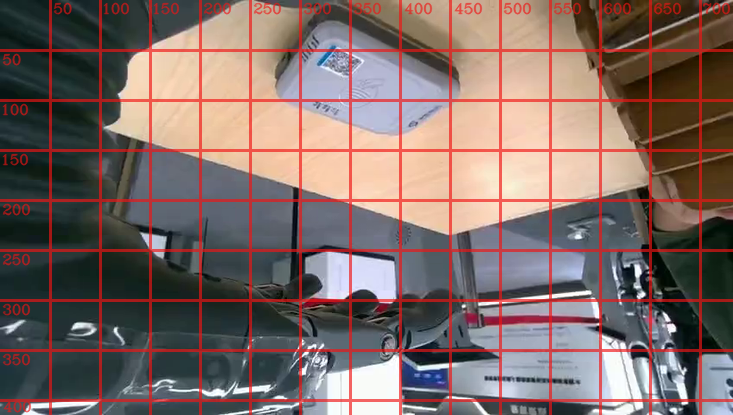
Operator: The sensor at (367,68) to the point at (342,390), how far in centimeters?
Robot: ~362 centimetres
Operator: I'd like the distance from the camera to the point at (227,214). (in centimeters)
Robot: ~282 centimetres
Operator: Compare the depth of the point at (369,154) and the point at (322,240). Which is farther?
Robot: the point at (322,240)
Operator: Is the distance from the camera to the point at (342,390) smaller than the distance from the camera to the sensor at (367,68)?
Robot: no
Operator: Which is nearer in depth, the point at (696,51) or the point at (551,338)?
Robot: the point at (696,51)
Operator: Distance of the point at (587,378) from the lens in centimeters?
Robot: ~638 centimetres
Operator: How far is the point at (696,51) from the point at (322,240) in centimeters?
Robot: ~350 centimetres
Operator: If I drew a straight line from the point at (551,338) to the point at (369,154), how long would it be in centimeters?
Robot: ~767 centimetres
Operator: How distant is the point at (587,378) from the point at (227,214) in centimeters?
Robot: ~666 centimetres
